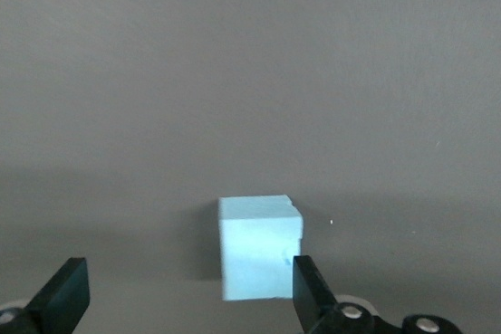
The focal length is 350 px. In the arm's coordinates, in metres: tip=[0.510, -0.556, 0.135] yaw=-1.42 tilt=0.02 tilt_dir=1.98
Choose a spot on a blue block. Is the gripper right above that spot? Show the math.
Blue block: at (258, 245)
Where the gripper would land: (205, 201)
Gap right in the picture ≈ 0.041 m
Gap up in the picture ≈ -0.021 m
Picture right, in the arm's axes = (cos(yaw), sin(yaw)) = (cos(-1.42), sin(-1.42)) = (0.150, -0.989)
Picture up, in the arm's axes = (-sin(yaw), cos(yaw)) = (0.989, 0.150)
Move = gap right · picture right + gap up · picture up = 0.041 · (0.150, -0.989) + (-0.021) · (0.989, 0.150) = (-0.015, -0.044) m
New position = tip + move = (0.510, -0.556) + (-0.015, -0.044) = (0.495, -0.600) m
Length of the move = √((-0.015)² + (-0.044)²) = 0.046 m
Lined up (within 0.02 m)? 0.046 ≥ 0.02, so no
